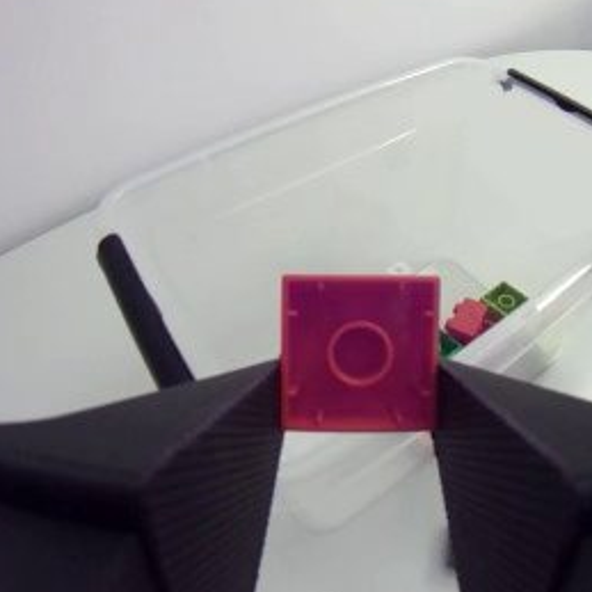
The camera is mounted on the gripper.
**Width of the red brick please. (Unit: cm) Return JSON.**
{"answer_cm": 3.2}

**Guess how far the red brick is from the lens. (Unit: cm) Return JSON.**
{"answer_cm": 10.3}

